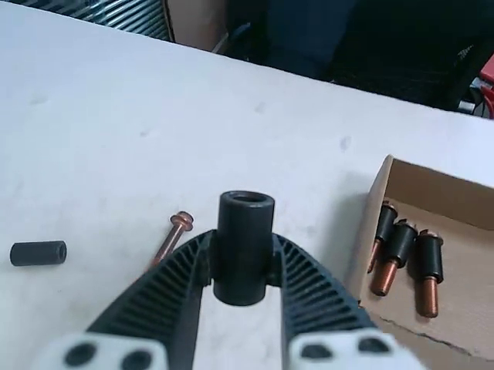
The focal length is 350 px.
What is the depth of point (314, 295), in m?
0.10
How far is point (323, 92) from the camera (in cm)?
45.6
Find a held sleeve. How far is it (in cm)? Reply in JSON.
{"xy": [245, 220], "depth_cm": 11.9}
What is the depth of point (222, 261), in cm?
12.5
